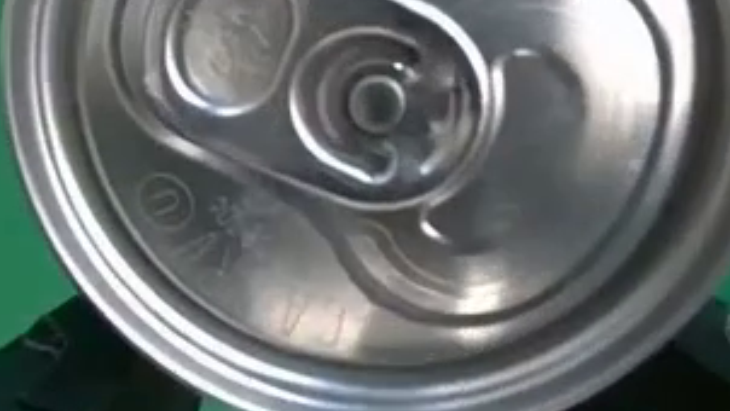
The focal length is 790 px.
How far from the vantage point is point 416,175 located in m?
0.067

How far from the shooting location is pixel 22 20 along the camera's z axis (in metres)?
0.062

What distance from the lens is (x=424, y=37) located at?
64 mm

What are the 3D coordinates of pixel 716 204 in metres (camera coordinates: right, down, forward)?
(0.029, 0.000, 0.067)

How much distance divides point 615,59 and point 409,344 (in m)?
0.030

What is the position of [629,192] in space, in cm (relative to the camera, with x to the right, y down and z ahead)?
(2.2, -0.1, 6.8)

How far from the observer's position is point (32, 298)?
20.9cm

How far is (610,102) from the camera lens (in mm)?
66

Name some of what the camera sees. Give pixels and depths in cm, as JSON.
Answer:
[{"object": "red soda can", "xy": [400, 59], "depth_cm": 6.5}]

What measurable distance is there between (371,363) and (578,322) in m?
0.018

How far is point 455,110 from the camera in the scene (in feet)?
0.215

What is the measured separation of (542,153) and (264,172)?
0.92 inches

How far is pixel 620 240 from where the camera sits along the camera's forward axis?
0.225 feet

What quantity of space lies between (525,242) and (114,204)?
3.5 cm

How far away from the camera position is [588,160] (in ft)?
0.221
